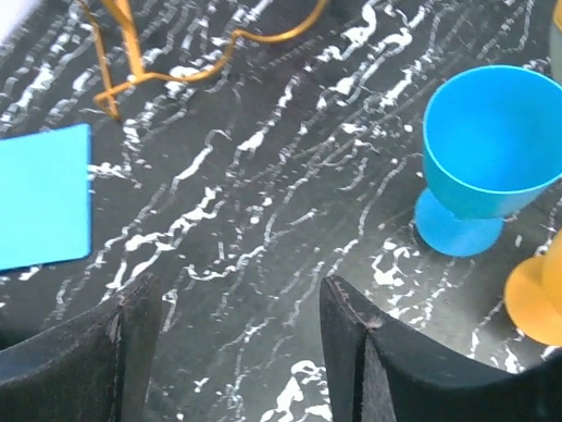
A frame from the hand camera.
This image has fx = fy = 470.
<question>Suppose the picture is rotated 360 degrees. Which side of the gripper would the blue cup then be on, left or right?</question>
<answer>Right</answer>
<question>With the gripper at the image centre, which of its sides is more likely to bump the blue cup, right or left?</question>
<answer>Right</answer>
